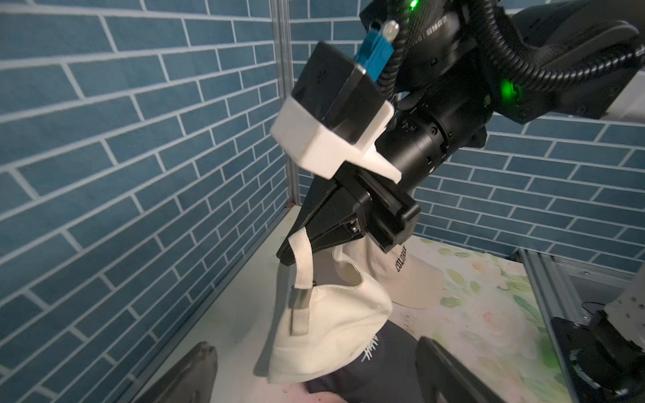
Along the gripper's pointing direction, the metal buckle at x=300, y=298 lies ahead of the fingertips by 6.8cm.
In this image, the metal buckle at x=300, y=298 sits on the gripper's left.
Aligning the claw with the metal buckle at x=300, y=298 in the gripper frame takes 1.1cm left and 4.5cm down.
